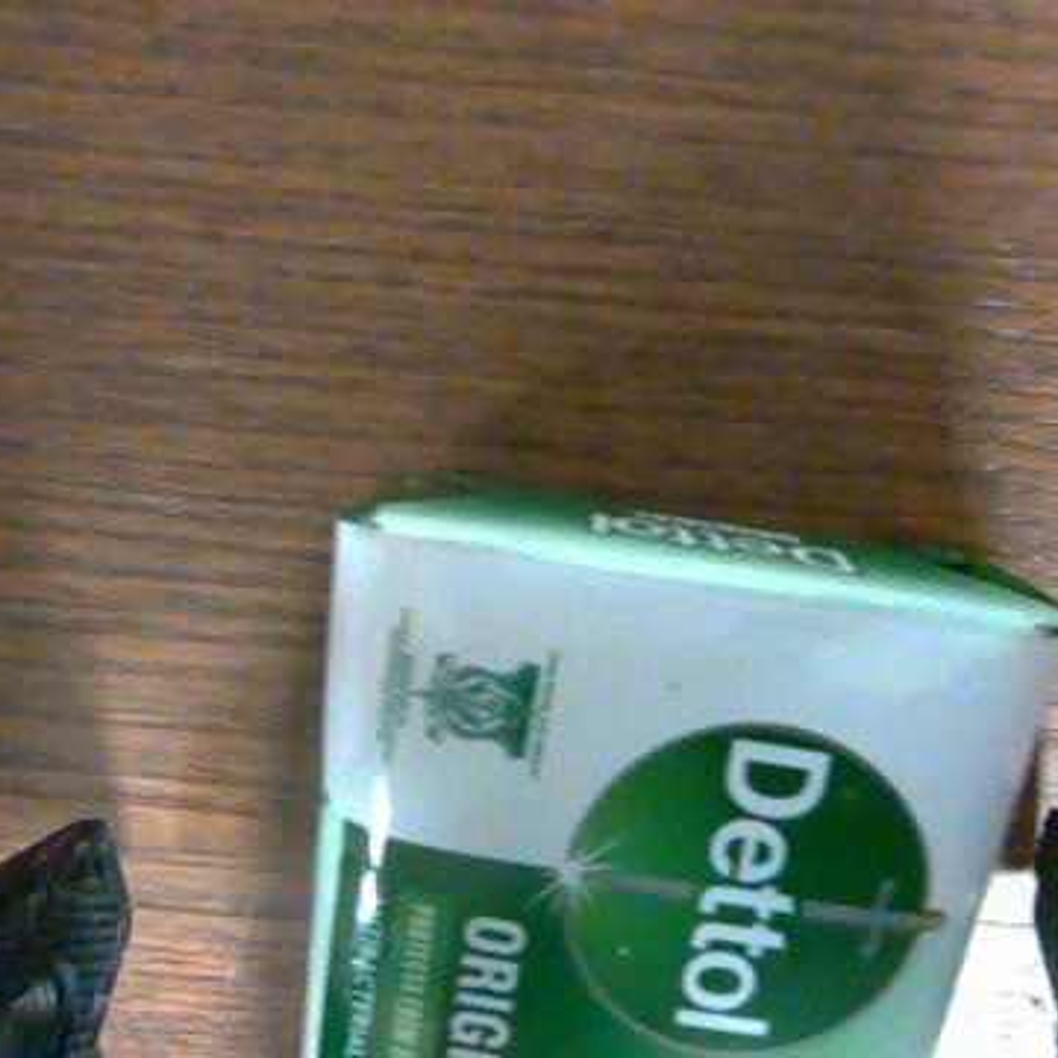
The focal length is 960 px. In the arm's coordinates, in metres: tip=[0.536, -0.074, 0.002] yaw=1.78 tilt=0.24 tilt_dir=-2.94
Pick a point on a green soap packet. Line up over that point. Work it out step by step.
Green soap packet: at (686, 794)
Spot straight below the gripper: (553, 875)
Error right in the picture ≈ 0.010 m
Error up in the picture ≈ 0.018 m
Picture right, in the arm's axes = (cos(yaw), sin(yaw)) = (cos(1.78), sin(1.78)) = (-0.208, 0.978)
Picture up, in the arm's axes = (-sin(yaw), cos(yaw)) = (-0.978, -0.208)
Move = error right × picture right + error up × picture up = 0.010 × (-0.208, 0.978) + 0.018 × (-0.978, -0.208) = (-0.020, 0.006) m
New position = tip + move = (0.536, -0.074) + (-0.020, 0.006) = (0.516, -0.068) m
Distance to move = √((-0.020)² + 0.006²) = 0.021 m
Lined up already (within 0.02 m)? 0.021 ≥ 0.02, so no
